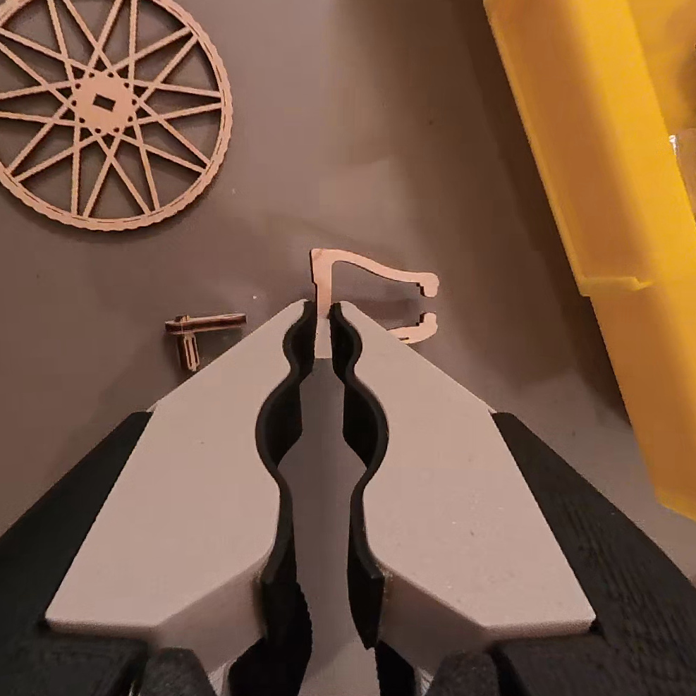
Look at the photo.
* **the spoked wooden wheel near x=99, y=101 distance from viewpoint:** 149 mm.
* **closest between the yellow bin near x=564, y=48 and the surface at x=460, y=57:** The yellow bin near x=564, y=48.
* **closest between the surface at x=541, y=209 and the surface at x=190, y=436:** The surface at x=190, y=436.
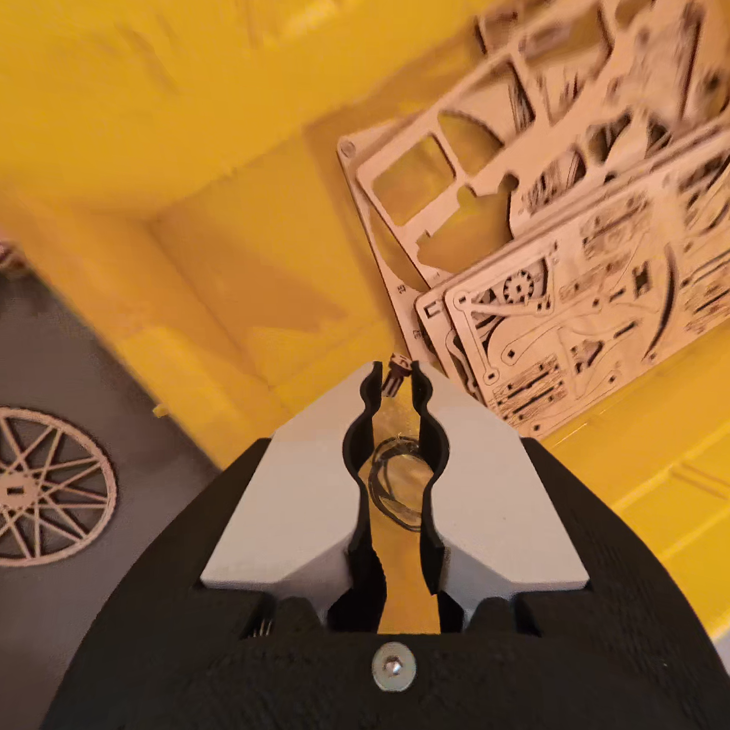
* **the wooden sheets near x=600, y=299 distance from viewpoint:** 171 mm.
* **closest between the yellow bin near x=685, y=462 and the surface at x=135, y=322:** The surface at x=135, y=322.
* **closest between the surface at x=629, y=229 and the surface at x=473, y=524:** The surface at x=473, y=524.
